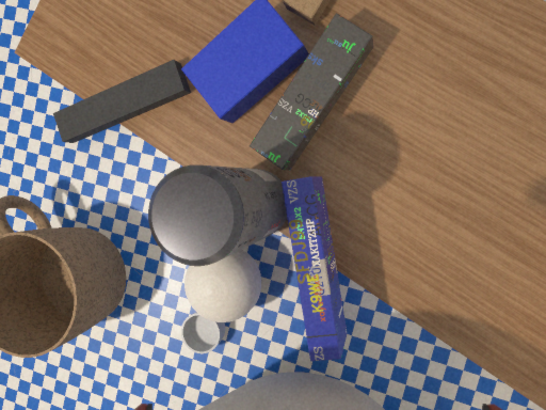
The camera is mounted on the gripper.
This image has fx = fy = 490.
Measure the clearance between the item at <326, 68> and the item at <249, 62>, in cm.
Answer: 0.6 cm
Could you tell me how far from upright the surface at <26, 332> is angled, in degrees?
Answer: 2°
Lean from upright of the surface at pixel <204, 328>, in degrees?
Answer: 90°
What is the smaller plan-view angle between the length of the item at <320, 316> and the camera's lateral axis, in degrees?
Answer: 81°
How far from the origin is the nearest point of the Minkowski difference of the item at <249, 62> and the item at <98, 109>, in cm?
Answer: 0.9 cm
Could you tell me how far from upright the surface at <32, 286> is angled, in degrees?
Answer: 6°
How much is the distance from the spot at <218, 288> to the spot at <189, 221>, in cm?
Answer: 9.6 cm
